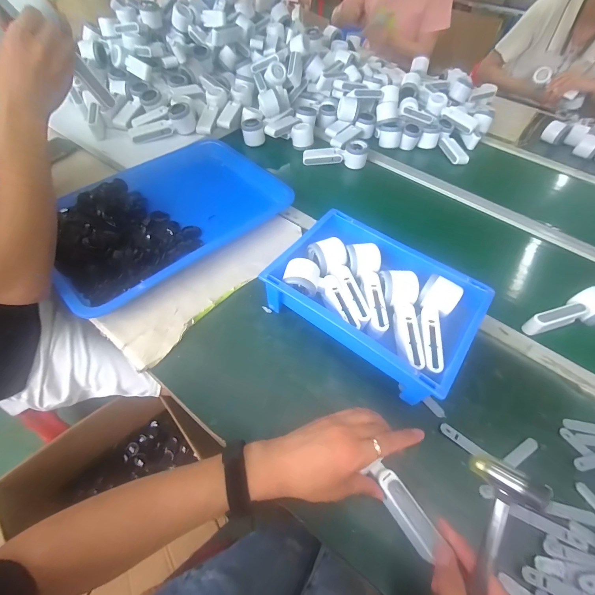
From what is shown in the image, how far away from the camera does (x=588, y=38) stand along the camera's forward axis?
1.145m

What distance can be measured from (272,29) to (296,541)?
52.85 inches

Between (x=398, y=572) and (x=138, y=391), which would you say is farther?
(x=138, y=391)

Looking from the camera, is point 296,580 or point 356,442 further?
point 296,580

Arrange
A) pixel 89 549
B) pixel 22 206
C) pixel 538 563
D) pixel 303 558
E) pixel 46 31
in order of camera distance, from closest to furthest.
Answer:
1. pixel 89 549
2. pixel 538 563
3. pixel 46 31
4. pixel 22 206
5. pixel 303 558

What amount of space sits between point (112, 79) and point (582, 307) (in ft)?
3.938

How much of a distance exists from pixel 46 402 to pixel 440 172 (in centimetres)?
115.8

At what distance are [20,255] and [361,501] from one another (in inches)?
23.78

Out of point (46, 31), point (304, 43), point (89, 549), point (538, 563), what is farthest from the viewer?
point (304, 43)

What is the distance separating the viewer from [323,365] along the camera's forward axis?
0.483 metres

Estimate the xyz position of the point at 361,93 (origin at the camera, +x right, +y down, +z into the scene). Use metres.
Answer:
(0.185, -0.589, 0.874)

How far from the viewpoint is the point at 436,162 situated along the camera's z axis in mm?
884

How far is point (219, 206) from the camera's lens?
66.6cm

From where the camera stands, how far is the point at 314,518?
1.304 feet

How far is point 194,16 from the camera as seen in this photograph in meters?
0.910

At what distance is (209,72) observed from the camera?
0.883 meters

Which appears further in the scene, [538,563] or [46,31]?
[46,31]

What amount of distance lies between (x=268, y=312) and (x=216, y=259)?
0.150 m

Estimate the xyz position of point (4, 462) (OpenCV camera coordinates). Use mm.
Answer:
(-1239, 696, 1276)

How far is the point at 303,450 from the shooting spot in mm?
318

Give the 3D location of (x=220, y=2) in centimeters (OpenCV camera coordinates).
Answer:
(-24.4, -93.6, 95.7)

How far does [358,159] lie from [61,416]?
5.305ft

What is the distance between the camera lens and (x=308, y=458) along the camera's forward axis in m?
0.314
